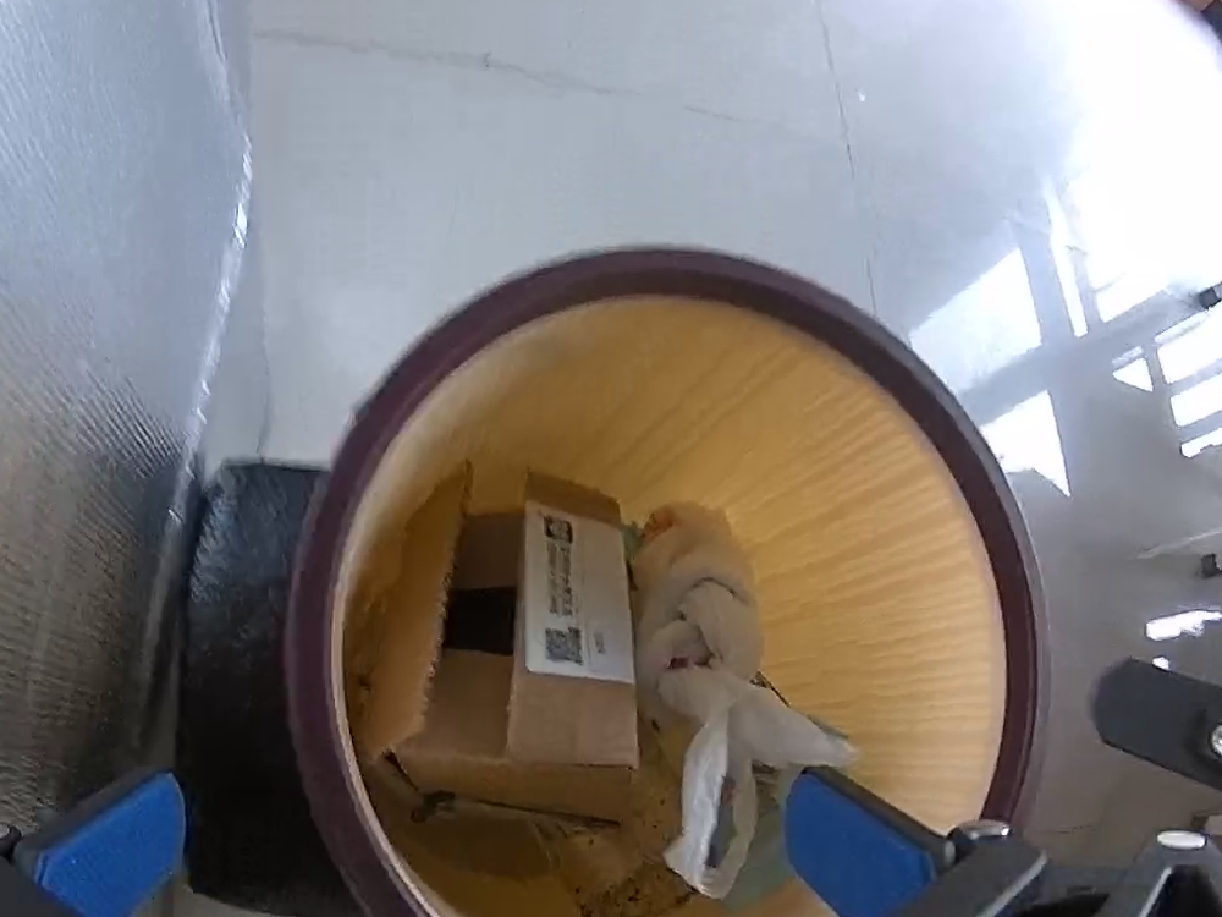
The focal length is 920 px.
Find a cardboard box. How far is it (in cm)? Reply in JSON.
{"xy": [502, 662], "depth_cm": 31.5}
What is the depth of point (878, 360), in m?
0.286
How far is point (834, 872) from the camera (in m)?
0.121
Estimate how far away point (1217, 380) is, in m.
1.083
